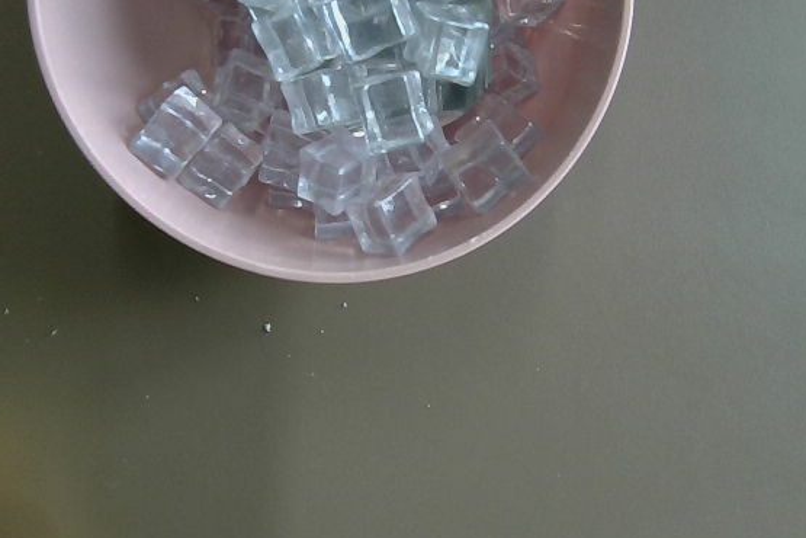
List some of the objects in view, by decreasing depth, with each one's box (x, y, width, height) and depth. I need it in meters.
clear ice cube: [488, 42, 52, 63]; 0.274 m
clear ice cube: [259, 109, 58, 83]; 0.260 m
clear ice cube: [212, 49, 70, 86]; 0.258 m
clear ice cube: [177, 124, 86, 84]; 0.256 m
clear ice cube: [129, 86, 93, 93]; 0.249 m
clear ice cube: [440, 121, 90, 93]; 0.243 m
clear ice cube: [298, 128, 78, 87]; 0.241 m
clear ice cube: [346, 174, 91, 82]; 0.238 m
clear ice cube: [282, 65, 81, 69]; 0.234 m
clear ice cube: [359, 70, 77, 84]; 0.232 m
clear ice cube: [405, 1, 84, 85]; 0.226 m

